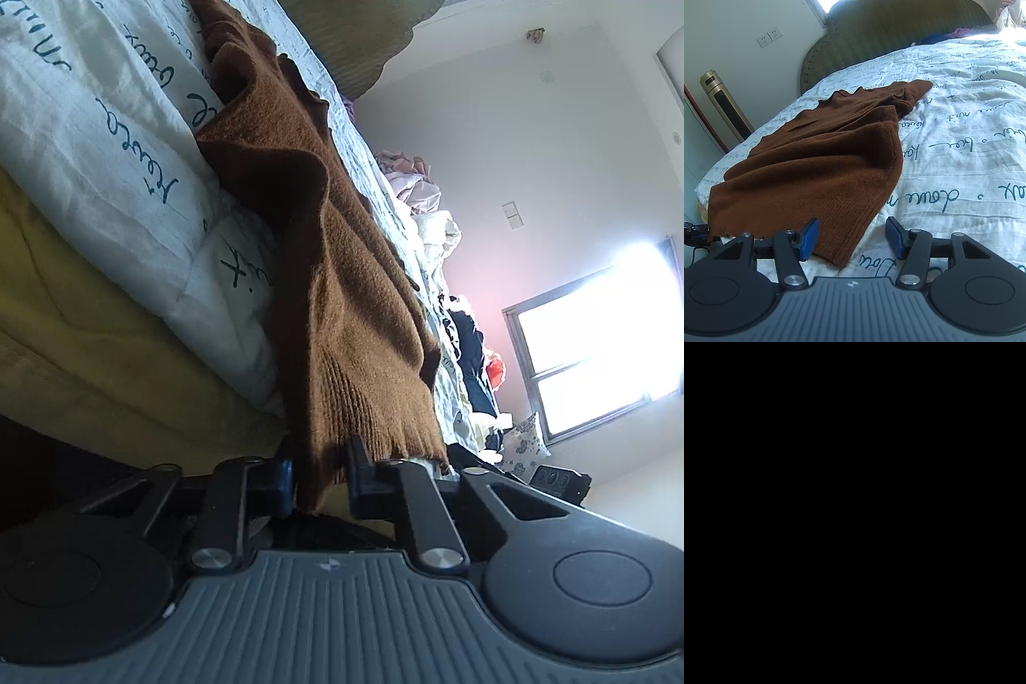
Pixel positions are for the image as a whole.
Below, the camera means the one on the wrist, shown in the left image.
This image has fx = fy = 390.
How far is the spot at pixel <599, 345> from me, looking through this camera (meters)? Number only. 2.40
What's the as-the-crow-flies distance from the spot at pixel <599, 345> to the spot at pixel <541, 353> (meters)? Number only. 0.47
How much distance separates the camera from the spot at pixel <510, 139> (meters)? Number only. 2.19
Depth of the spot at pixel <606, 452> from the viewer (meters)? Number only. 2.52
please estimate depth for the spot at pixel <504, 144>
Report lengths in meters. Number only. 2.20
